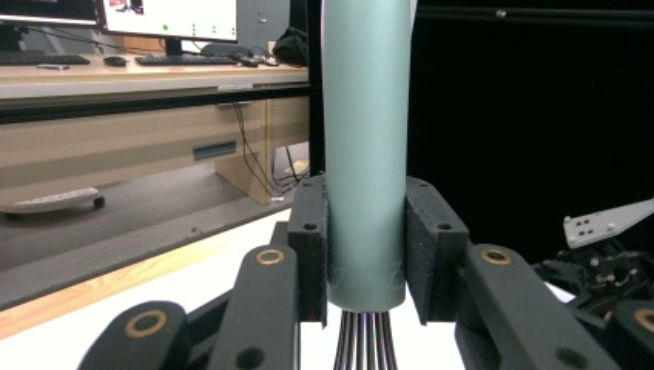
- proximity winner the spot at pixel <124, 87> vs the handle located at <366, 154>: the handle located at <366, 154>
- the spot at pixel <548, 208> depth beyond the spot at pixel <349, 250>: 91cm
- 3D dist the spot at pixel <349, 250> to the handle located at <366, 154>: 3cm
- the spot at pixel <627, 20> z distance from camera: 81cm
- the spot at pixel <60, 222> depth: 168cm
